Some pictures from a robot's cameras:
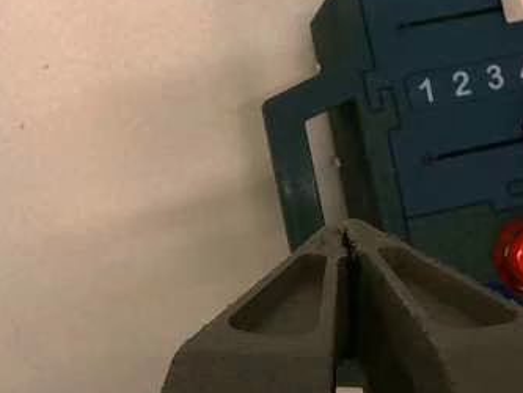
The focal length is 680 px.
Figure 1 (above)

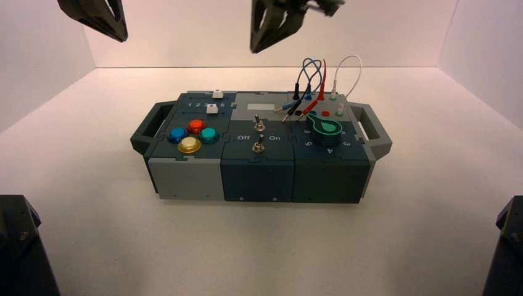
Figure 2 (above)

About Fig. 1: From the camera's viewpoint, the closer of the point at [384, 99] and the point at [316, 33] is the point at [384, 99].
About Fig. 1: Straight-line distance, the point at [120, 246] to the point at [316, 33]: 14.8 cm.
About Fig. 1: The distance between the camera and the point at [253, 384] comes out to 7.8 cm.
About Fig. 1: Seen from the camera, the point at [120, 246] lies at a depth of 35.8 cm.
